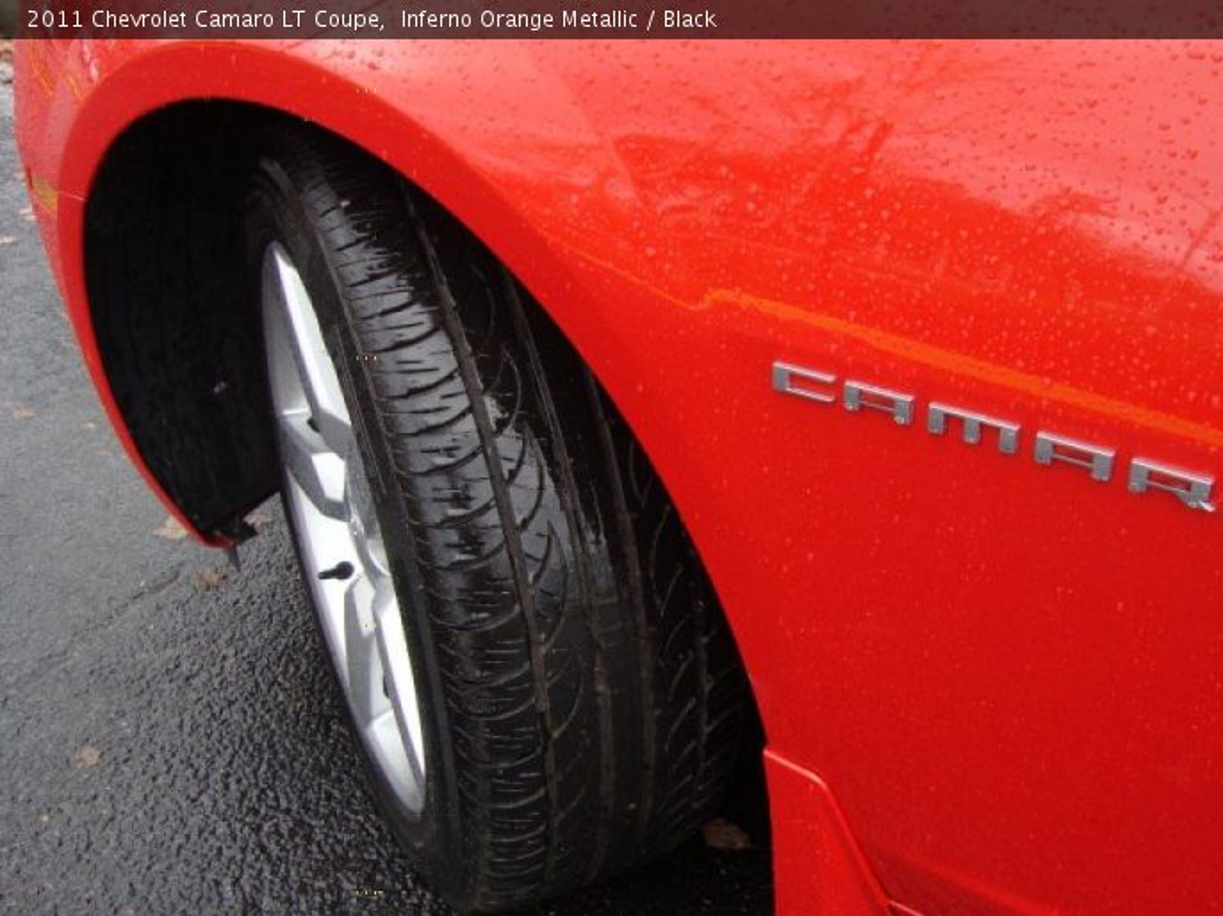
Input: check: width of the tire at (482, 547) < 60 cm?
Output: Yes
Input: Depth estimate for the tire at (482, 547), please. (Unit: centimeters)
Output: Approximately 153.6 cm
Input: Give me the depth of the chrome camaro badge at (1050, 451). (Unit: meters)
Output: Approximately 1.265 m
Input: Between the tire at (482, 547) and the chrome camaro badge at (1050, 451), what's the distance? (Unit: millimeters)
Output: Approximately 450 mm
